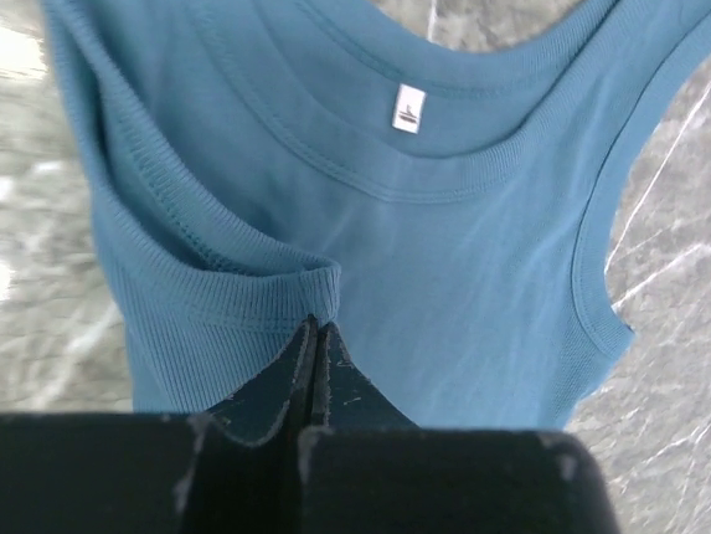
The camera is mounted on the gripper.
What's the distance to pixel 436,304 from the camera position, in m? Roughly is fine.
about 0.24 m

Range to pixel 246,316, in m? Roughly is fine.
about 0.16 m

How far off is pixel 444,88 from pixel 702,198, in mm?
about 207 mm

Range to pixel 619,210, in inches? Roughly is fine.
about 11 in

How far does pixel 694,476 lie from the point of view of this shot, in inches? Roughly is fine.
about 17 in

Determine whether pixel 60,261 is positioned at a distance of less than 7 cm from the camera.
no

